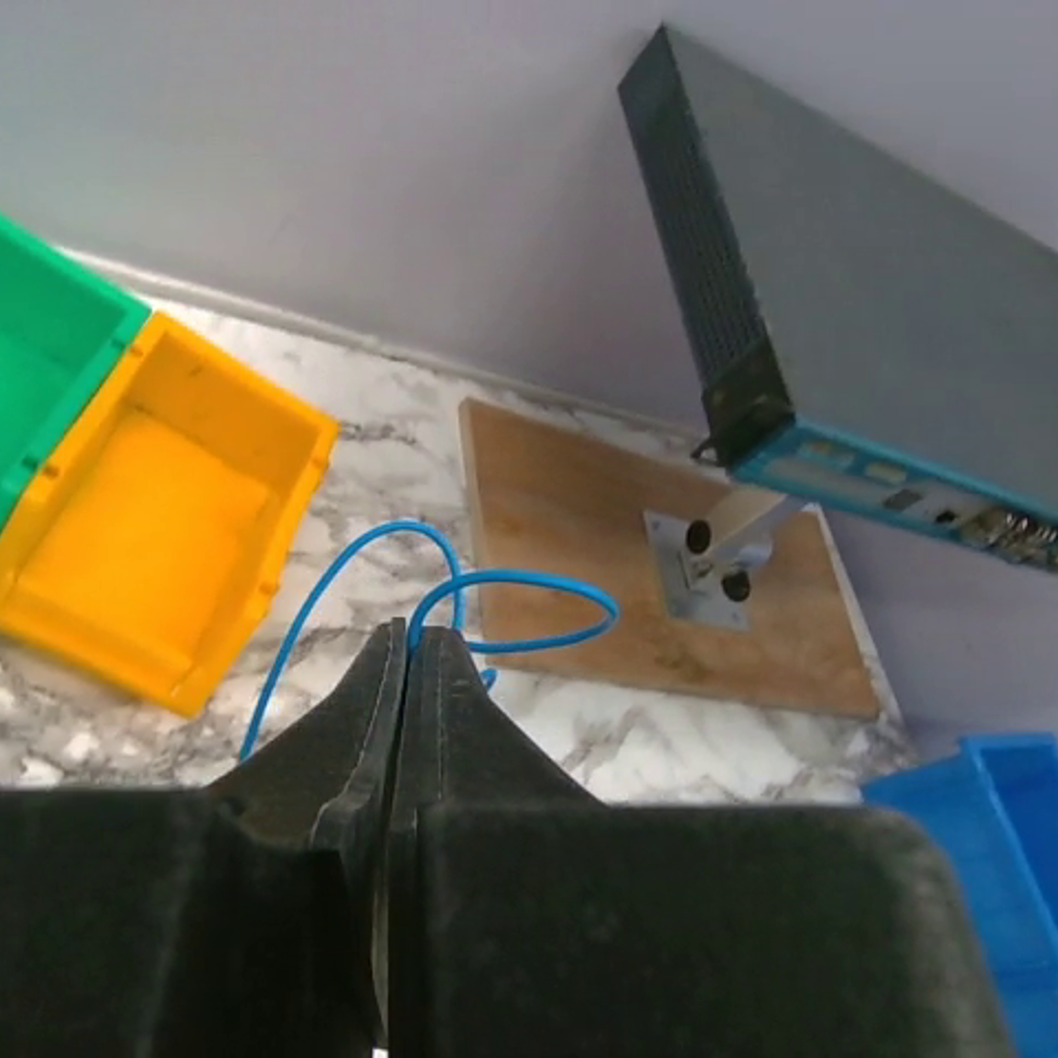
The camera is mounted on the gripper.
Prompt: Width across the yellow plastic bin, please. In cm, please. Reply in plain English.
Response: Approximately 12.0 centimeters.

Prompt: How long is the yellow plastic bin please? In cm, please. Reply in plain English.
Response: Looks like 18.3 centimeters.

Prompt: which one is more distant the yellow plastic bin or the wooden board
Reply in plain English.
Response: Probably the wooden board.

